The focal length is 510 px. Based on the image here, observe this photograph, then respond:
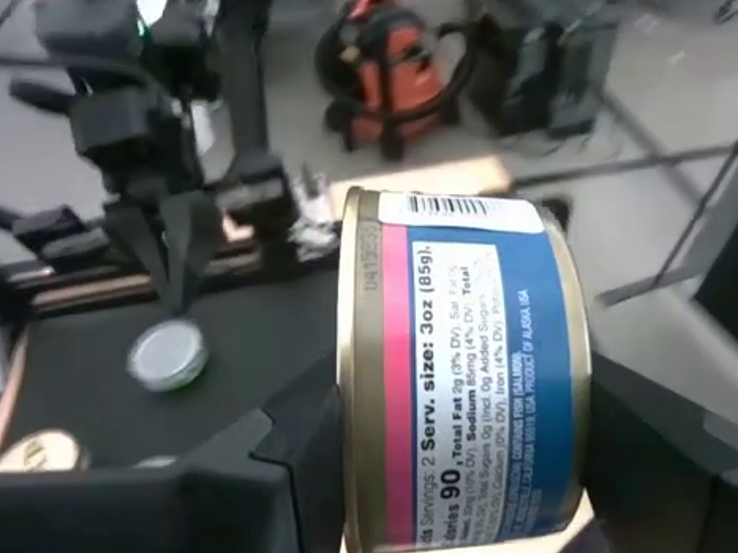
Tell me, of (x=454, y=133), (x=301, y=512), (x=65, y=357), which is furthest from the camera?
(x=454, y=133)

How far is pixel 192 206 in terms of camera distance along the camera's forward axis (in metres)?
0.369

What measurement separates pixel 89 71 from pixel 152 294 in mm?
444

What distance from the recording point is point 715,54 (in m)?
2.741

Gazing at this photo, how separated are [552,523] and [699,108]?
297.9 centimetres

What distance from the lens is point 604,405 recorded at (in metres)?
0.084

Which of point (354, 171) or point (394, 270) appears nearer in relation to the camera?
point (394, 270)

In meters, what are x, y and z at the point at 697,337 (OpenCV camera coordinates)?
(1.006, 0.186, 1.469)

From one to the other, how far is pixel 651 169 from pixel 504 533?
2.482m

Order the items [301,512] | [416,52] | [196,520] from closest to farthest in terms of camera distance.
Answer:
[196,520], [301,512], [416,52]

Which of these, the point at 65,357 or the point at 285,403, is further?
the point at 65,357

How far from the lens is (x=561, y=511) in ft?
0.294

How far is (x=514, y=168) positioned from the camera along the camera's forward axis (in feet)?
7.378

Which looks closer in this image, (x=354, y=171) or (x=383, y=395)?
(x=383, y=395)

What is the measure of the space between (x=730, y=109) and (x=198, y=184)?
2874mm

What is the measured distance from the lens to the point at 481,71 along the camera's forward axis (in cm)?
236.3

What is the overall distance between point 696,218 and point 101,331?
2.088 m

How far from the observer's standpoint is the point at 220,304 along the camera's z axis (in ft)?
2.434

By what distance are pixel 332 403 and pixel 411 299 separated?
0.021 meters

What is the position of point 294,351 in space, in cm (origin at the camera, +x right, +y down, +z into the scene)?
(-9.4, 9.7, 67.3)

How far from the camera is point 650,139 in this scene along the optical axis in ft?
7.516

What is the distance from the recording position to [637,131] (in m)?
2.337

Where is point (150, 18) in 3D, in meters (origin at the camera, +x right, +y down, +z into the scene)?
(-0.162, -0.193, 0.398)
